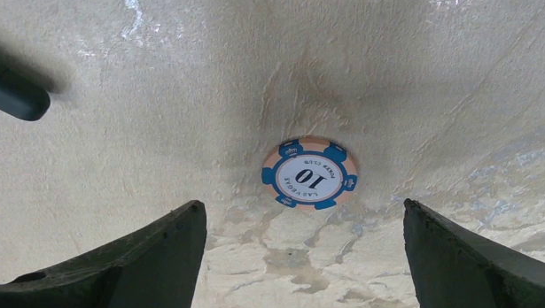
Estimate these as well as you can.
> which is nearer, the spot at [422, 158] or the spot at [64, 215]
The spot at [422, 158]
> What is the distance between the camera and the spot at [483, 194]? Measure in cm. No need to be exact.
About 16 cm
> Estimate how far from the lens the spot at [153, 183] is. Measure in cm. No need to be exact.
About 18 cm
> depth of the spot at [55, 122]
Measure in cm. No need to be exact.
About 16 cm
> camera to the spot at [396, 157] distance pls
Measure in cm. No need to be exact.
About 15 cm
